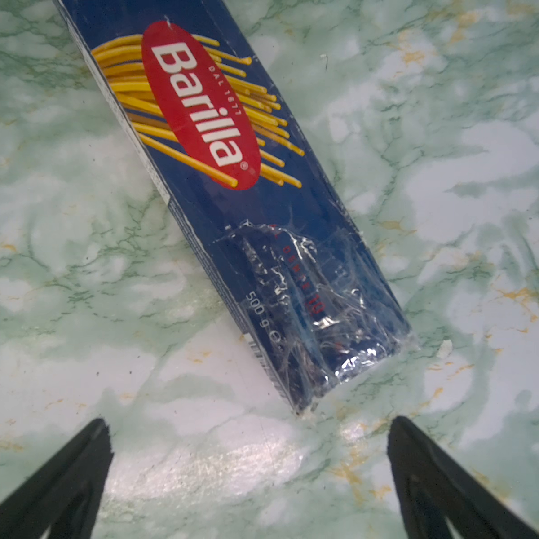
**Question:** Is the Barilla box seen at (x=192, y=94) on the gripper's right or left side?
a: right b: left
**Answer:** b

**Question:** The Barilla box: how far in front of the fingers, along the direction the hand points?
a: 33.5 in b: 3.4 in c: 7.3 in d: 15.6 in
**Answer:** b

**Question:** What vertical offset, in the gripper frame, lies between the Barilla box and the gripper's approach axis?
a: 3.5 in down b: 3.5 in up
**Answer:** b

